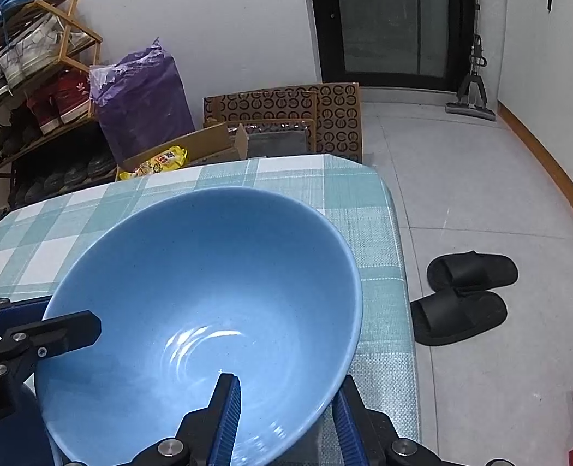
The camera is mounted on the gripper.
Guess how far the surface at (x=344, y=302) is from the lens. around 14.7 cm
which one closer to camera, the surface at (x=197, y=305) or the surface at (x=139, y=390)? the surface at (x=139, y=390)
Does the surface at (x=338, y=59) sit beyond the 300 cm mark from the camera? no
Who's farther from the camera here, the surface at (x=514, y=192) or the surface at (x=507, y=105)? the surface at (x=507, y=105)
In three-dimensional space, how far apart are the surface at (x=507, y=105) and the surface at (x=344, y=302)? around 179.1 cm
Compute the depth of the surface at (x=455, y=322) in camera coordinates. around 65.2 cm
